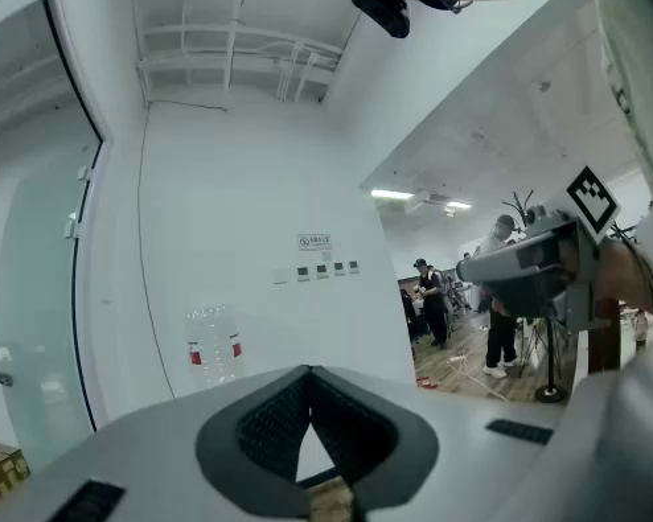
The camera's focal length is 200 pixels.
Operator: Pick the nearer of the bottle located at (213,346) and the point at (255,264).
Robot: bottle located at (213,346)
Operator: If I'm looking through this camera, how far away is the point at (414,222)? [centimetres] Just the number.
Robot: 532.8
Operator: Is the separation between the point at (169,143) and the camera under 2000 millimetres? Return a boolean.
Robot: true
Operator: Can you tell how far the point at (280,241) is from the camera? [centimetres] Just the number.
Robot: 129.1
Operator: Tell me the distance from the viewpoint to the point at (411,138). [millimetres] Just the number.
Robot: 1251
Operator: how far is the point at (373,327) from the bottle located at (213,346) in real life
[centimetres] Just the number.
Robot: 109.8
